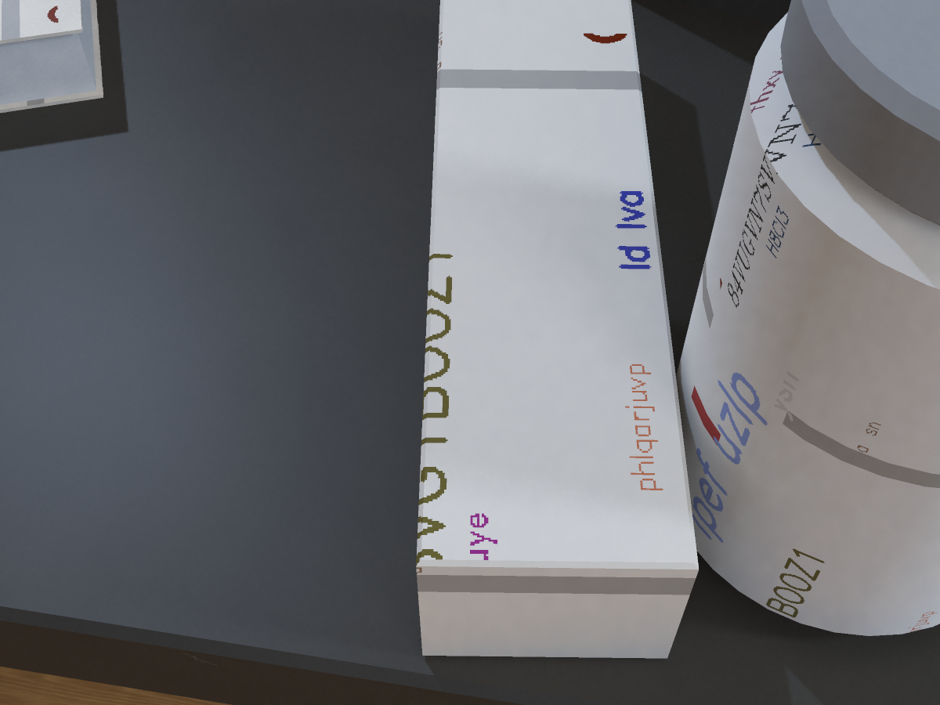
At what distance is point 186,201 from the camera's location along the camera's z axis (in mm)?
284

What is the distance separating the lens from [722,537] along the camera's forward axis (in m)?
0.209

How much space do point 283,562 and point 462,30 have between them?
126mm

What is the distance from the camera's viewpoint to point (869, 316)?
149 millimetres

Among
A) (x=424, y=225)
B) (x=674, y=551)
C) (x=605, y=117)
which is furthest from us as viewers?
(x=424, y=225)

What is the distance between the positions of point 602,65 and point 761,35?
0.287 ft

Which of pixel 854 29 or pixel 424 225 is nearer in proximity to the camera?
pixel 854 29

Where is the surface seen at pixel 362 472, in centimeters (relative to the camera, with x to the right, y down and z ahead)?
(-2.2, 2.5, 23.7)

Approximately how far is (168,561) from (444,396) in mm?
67

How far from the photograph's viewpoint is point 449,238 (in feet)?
0.741

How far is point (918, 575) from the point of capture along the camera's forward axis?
191mm

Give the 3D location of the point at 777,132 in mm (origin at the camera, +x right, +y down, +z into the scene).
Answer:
(41, -29, 153)

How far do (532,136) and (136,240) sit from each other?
10.0 cm

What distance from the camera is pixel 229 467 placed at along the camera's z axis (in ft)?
0.781

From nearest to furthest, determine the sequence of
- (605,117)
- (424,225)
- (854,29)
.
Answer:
1. (854,29)
2. (605,117)
3. (424,225)

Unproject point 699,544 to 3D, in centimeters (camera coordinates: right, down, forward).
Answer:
(4.3, 3.6, 21.8)

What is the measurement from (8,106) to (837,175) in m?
0.233

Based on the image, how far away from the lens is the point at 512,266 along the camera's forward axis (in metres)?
0.222

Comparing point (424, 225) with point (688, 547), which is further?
point (424, 225)

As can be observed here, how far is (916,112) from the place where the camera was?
0.428 feet

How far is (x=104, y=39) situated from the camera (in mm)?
321

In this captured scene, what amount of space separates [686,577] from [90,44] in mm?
221
